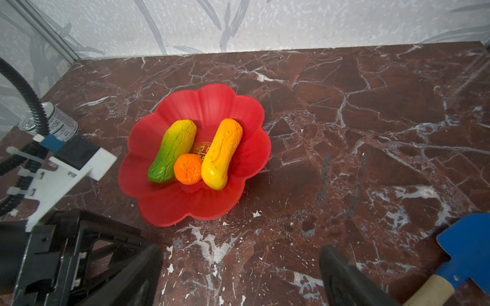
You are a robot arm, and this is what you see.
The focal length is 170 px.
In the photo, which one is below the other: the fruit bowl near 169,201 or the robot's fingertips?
The robot's fingertips.
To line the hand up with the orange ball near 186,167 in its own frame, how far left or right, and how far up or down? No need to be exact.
79 millimetres to the left; 51 millimetres down.
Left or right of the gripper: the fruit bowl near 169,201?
Left.
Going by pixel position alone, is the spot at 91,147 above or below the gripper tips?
Above.
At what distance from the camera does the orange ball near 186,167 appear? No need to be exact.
269 millimetres.
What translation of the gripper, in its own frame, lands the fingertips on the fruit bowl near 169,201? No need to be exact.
107 millimetres to the left; 98 millimetres down; 152 millimetres forward.
